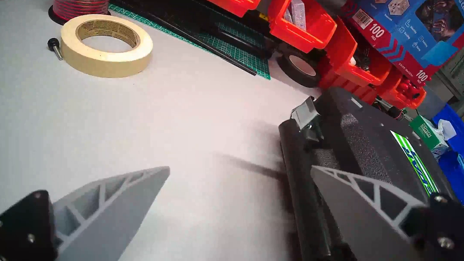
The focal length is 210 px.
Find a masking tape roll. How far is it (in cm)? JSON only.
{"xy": [95, 62], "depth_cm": 21.6}
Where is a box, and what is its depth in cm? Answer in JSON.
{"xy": [420, 17], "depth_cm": 30.0}
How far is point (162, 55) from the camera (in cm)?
31.6
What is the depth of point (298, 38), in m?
0.357
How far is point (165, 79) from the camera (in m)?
0.283
